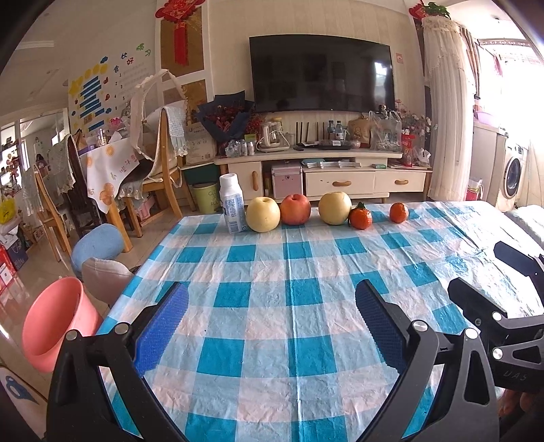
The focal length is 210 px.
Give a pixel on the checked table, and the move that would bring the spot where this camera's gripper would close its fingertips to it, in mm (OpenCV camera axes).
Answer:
(299, 306), offset (37, 84, 157)

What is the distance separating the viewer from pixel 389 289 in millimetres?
290

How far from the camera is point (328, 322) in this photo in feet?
0.838

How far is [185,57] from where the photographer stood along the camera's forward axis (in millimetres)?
1246

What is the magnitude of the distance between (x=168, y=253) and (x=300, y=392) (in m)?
0.388

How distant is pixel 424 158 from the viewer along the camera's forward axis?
4.287 feet

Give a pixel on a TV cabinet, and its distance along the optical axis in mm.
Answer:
(322, 170), 1443 mm

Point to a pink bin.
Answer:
[54,323]

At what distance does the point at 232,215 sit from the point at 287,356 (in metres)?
0.327

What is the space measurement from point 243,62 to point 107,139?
1196mm

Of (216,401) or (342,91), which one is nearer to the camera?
(216,401)

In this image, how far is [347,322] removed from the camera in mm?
250

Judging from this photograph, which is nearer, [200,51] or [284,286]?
[284,286]

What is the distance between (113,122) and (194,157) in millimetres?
769

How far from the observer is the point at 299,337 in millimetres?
241

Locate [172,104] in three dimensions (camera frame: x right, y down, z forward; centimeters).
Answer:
(-84.2, -101.0, 139.3)

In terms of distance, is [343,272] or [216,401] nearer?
[216,401]

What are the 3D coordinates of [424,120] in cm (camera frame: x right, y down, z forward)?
(129.6, -89.5, 127.9)

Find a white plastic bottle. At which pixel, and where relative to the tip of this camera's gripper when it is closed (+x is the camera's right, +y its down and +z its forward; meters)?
[232,203], offset (-0.089, -0.082, 0.322)

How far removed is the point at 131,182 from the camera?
3.988ft

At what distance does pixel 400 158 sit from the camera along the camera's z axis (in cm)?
143.5
